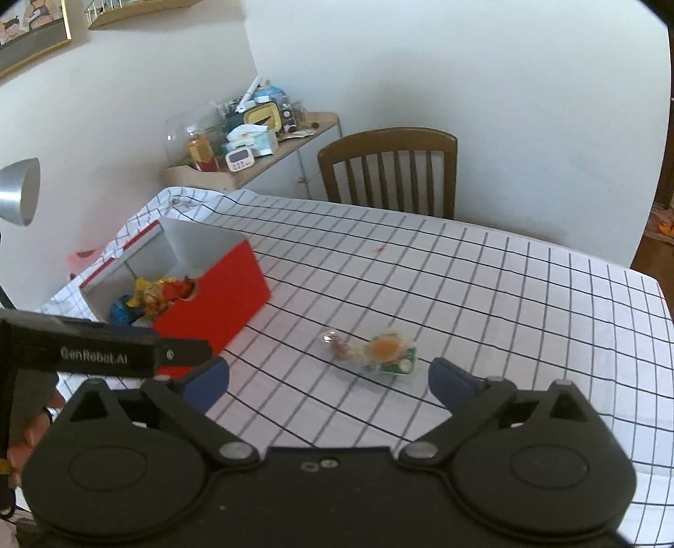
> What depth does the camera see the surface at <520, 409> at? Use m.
about 0.072 m
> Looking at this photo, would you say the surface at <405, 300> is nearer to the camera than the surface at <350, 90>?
yes
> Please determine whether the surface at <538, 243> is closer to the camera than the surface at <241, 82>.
yes
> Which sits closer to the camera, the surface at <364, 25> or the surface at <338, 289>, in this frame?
the surface at <338, 289>
